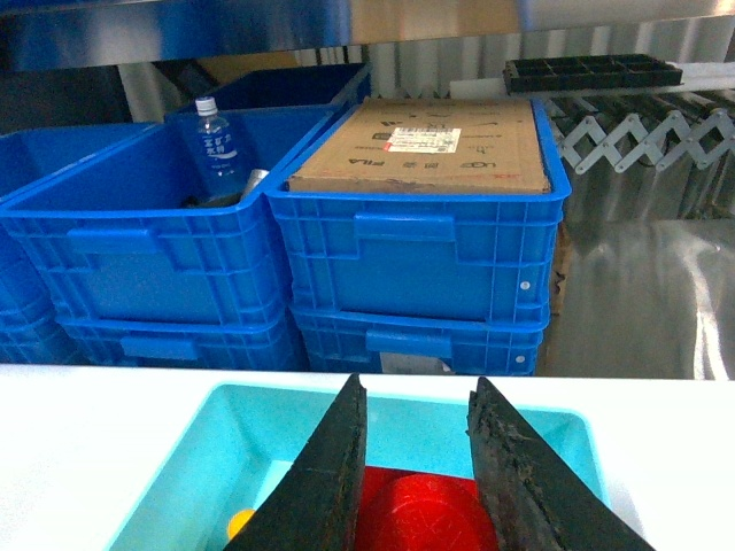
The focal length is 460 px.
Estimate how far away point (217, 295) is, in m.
0.542
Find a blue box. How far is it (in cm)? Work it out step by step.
Position in the image: (450, 257)
Edge pixels: (293, 294), (561, 204)
Size in pixels = √((561 − 293)² + (294 − 204)²) = 283 px
True size ≈ 31.9 cm
Distance = focal length × true size / size in pixels = 460 × 31.9 / 283 = 51.9 cm
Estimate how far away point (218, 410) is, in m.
0.411
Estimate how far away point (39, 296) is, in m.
0.602
